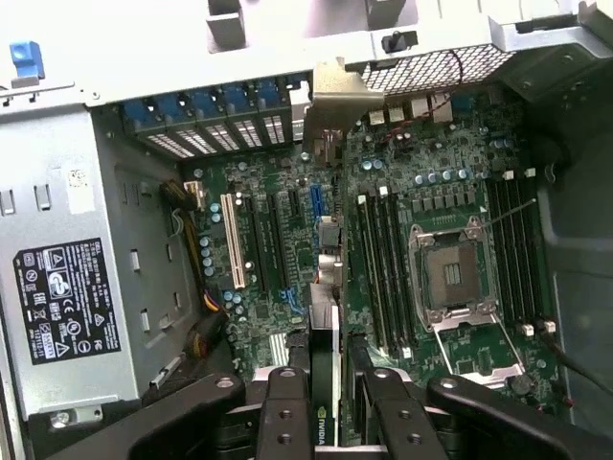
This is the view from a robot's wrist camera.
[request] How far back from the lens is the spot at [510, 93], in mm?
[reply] 345 millimeters.
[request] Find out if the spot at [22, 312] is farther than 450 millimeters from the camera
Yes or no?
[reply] No.
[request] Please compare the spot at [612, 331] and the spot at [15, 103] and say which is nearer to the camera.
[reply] The spot at [15, 103].
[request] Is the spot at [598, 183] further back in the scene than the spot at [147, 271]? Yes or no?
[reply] Yes.
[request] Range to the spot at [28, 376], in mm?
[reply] 208 millimeters.
